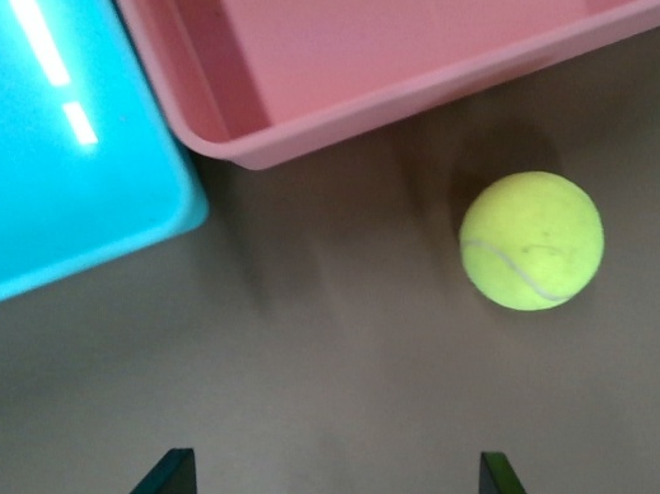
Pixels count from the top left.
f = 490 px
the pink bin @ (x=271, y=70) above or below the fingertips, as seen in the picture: above
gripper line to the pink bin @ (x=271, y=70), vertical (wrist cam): 15.6 cm up
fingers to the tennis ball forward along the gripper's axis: 6.0 cm
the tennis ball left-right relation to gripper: right
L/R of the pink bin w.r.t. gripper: left
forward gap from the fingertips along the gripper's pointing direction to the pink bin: 9.7 cm
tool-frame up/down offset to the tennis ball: 7.6 cm up
